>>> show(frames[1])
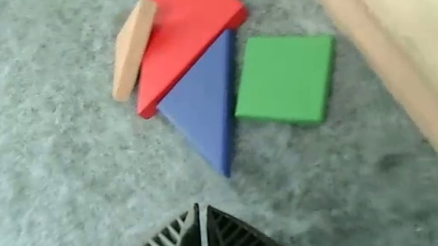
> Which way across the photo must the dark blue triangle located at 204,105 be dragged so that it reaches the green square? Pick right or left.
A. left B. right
B. right
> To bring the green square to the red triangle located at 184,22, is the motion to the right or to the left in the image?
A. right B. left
B. left
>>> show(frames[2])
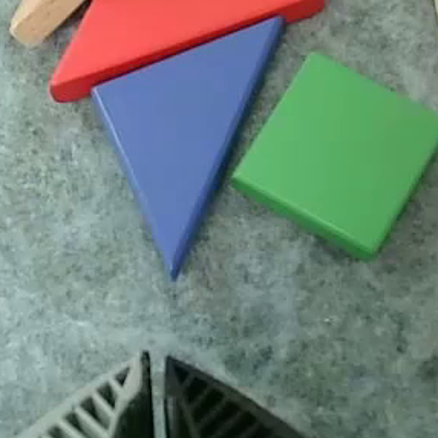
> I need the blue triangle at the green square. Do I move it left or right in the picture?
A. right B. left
A. right
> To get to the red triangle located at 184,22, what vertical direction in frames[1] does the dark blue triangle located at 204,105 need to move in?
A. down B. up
B. up
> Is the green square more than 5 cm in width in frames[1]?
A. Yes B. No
B. No
